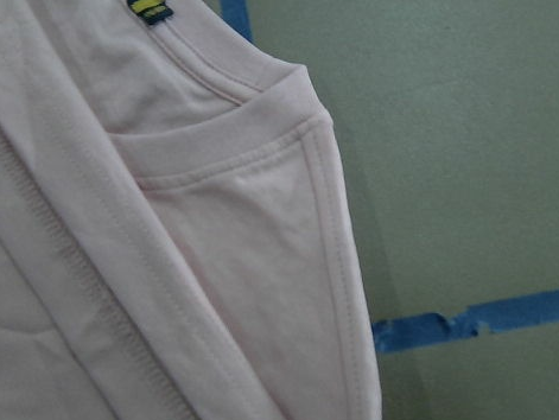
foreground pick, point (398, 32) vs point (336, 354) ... point (336, 354)
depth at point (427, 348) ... 7 inches
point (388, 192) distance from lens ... 7 inches
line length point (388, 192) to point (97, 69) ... 5 inches
